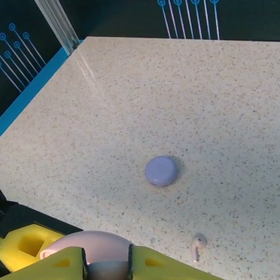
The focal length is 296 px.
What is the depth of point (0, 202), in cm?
16.5
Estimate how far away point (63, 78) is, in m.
0.74
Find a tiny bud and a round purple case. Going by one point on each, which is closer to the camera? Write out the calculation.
Tiny bud: pixel (198, 247), depth ≈ 36.7 cm
Round purple case: pixel (162, 171), depth ≈ 43.7 cm
Comparison: 36.7 < 43.7
Answer: tiny bud
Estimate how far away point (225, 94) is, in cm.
50.0
